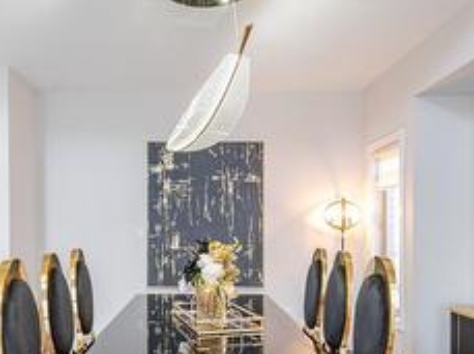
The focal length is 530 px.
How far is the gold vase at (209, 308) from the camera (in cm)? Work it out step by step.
Endpoints: (214, 286), (214, 325)
Physical size ≈ 20.5 cm
Size in the image = 325 - 286 = 39 px
Distance = focal length · physical size / size in the image = 530 · 20.5 / 39 = 278.6 cm
